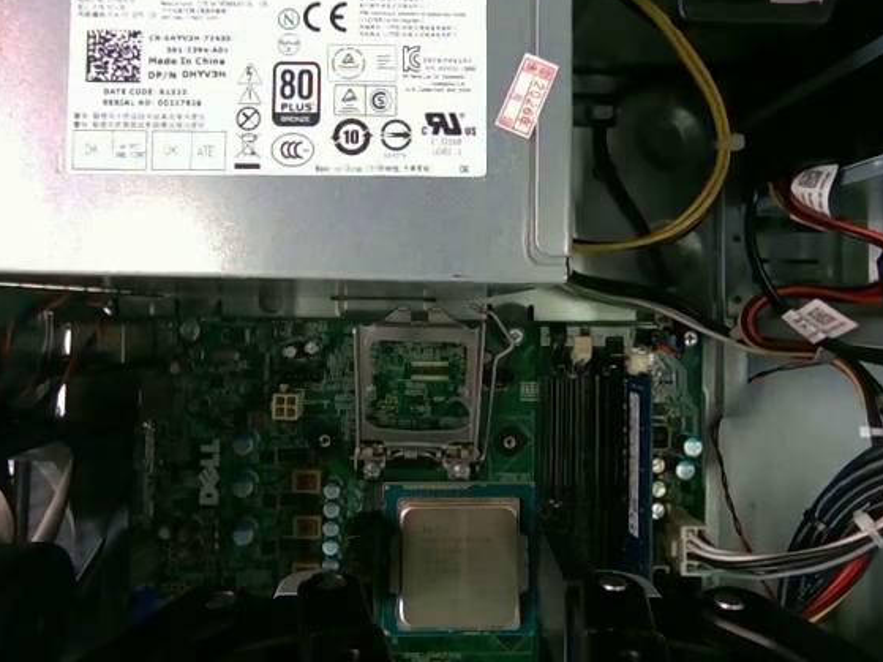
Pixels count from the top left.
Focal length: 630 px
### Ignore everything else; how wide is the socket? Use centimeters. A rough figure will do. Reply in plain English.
Roughly 5 centimeters.

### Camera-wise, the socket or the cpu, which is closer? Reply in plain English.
The cpu is nearer the lens.

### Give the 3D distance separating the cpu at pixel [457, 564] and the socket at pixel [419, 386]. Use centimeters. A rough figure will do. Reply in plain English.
About 11 centimeters.

